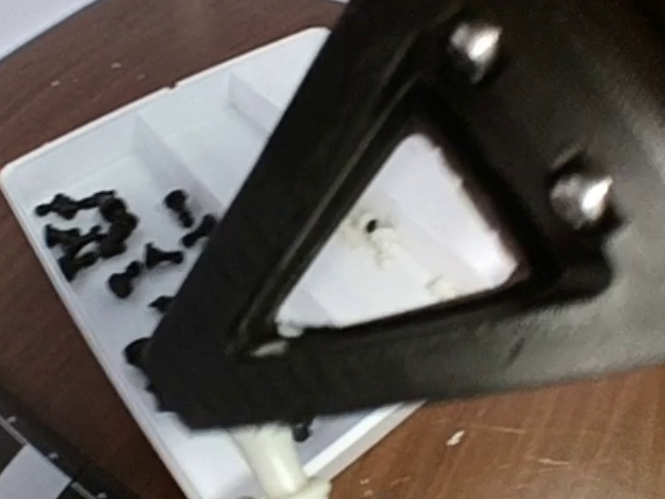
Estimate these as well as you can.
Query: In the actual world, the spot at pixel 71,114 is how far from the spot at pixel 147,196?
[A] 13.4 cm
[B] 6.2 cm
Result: [A]
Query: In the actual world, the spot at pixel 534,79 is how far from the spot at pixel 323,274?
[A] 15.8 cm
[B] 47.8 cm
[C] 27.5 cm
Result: [C]
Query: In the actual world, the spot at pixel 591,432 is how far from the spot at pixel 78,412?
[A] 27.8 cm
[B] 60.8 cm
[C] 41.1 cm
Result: [A]
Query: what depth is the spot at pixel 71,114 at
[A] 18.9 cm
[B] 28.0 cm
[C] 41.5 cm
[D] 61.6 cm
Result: [C]
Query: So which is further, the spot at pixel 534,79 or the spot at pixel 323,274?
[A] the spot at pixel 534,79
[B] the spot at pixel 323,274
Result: [B]
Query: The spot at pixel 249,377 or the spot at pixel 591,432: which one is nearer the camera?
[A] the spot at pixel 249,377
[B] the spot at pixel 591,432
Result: [A]
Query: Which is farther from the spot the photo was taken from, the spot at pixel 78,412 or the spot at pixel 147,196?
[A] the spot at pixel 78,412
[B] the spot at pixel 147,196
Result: [B]
